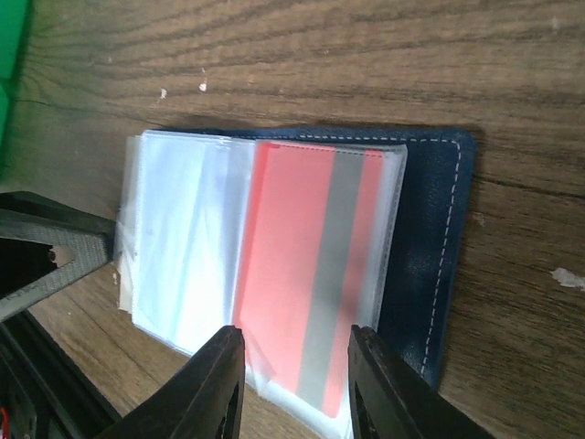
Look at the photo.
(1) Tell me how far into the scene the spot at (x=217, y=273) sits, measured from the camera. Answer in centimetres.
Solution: It's roughly 13.6 cm from the lens.
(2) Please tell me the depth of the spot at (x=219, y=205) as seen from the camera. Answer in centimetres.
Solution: The depth is 13.0 cm.
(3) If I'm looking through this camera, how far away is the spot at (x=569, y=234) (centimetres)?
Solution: The spot at (x=569, y=234) sits about 8.6 cm away.
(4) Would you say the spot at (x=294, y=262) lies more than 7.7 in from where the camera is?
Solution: no
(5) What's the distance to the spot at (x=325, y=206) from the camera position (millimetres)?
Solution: Around 107 mm.
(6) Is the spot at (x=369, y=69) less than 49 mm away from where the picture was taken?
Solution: no
